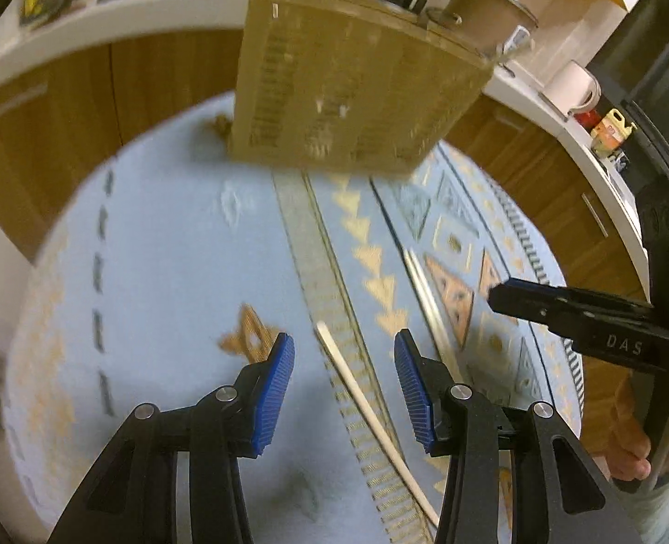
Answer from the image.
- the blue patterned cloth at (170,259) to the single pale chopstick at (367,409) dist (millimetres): 158
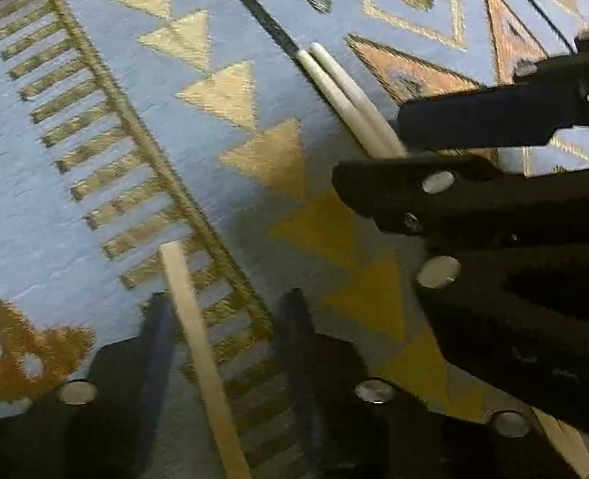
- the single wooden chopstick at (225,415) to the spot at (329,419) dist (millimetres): 56
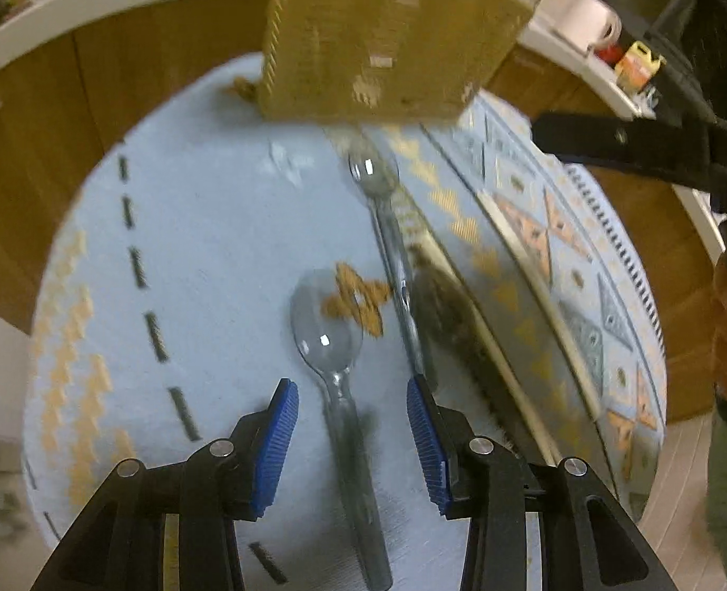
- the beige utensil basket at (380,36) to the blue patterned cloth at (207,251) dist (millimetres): 169
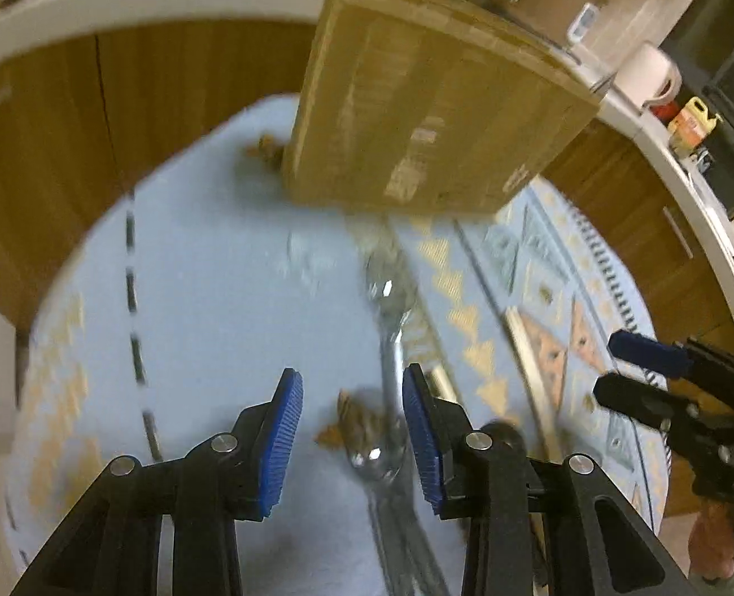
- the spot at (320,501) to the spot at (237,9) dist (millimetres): 380
